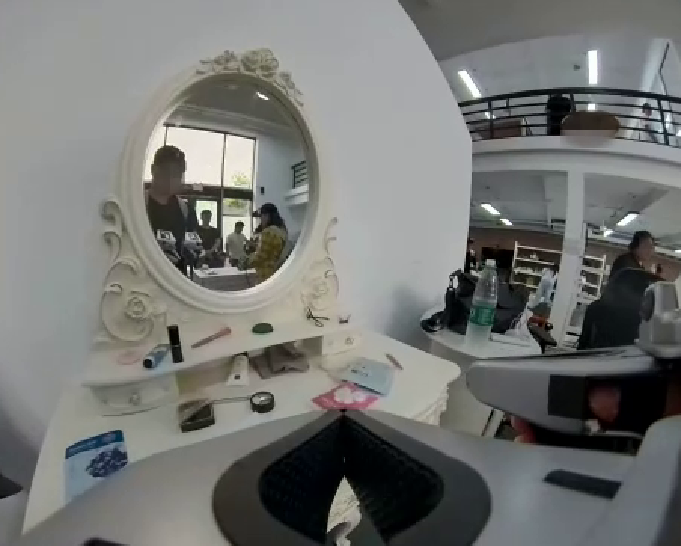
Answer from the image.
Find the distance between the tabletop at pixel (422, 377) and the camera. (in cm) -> 52.9
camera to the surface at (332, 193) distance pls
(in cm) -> 69.2
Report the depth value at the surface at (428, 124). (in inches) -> 42.6
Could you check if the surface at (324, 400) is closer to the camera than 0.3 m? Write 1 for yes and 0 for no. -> 0
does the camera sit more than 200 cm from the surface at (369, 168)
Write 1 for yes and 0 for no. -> 0
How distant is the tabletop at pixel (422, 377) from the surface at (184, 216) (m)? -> 0.695
